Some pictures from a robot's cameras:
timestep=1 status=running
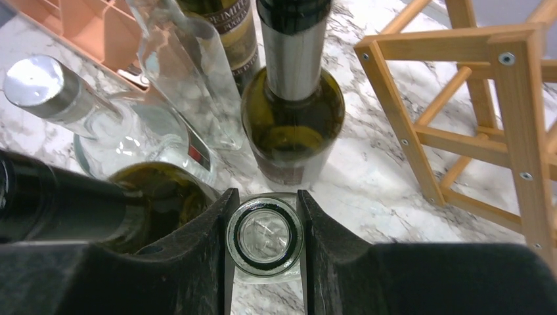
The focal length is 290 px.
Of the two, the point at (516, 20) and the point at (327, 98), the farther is the point at (516, 20).
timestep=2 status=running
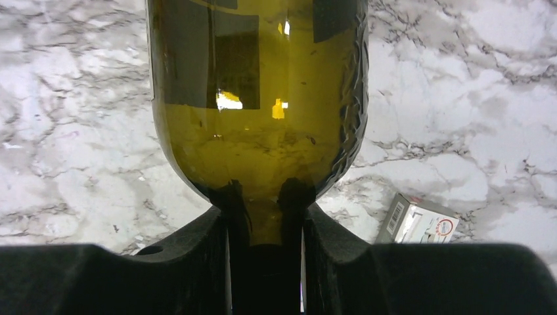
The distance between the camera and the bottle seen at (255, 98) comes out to 7.3cm.
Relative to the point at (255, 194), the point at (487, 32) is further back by 18.0cm.
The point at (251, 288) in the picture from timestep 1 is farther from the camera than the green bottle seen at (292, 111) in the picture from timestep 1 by 17.1cm.
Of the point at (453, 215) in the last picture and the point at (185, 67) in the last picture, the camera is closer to the point at (185, 67) in the last picture.
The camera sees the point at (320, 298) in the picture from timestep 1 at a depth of 7.4cm.
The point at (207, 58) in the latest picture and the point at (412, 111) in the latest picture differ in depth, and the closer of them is the point at (207, 58) in the latest picture.
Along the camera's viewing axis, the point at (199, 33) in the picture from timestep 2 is 7.1cm out.
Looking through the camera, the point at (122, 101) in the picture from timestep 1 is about 23.1cm away.
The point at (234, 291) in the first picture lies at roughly 33.7cm from the camera.
